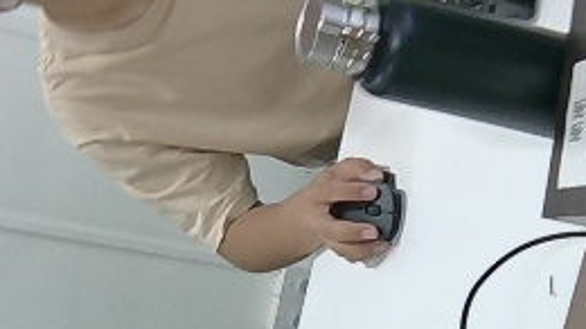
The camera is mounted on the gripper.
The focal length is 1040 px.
Prompt: wondering how long the black bottle is
Measure in mm. No need to be exact. Answer in a sentence.
Response: The object referred to as the black bottle is roughly 171 millimeters long.

Prompt: Quick check: width of the black bottle, in mm? No need to be exact. Answer in a sentence.
Response: A grasp on the black bottle requires a jaw opening of about 64 millimeters.

Prompt: Estimate depth: the black bottle. Measure in mm. No need to be exact. Answer in a sentence.
Response: Relative to the camera, the black bottle sits at a depth of 631 millimeters.

